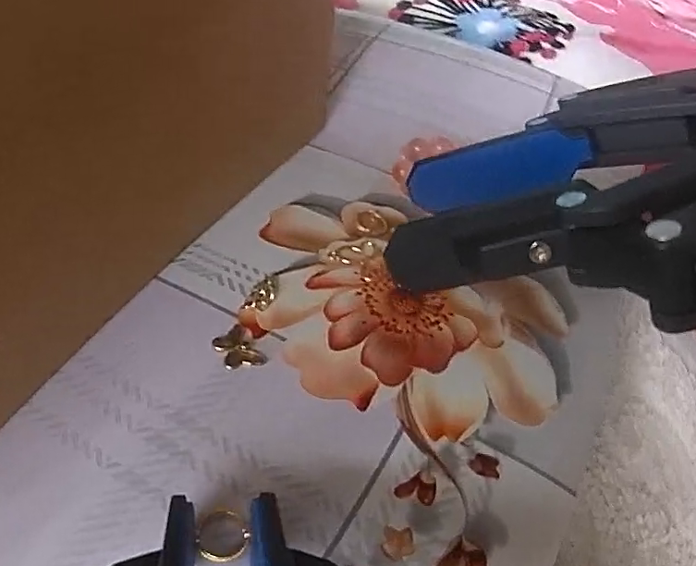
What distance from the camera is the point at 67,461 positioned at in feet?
0.406

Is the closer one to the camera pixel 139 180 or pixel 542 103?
pixel 139 180

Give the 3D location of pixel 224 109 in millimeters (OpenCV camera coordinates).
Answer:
(-36, -54, 167)

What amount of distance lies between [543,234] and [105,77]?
10.1 centimetres

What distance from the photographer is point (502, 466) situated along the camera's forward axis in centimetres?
14.3

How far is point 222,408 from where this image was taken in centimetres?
14.3

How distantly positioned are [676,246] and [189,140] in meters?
0.127

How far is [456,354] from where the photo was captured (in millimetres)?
168

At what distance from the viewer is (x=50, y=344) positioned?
0.134 meters

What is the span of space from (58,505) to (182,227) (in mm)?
94

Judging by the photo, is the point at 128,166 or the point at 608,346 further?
the point at 608,346

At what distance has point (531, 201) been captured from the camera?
0.124 metres

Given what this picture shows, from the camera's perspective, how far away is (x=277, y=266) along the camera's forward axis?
0.184 meters

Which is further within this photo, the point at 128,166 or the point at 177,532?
the point at 128,166

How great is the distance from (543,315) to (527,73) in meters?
0.162

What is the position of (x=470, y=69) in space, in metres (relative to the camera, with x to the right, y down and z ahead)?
(0.068, -0.112, 0.282)

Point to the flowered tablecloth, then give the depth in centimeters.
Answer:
(121, 424), 13.4 centimeters

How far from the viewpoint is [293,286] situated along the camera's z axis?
178 millimetres
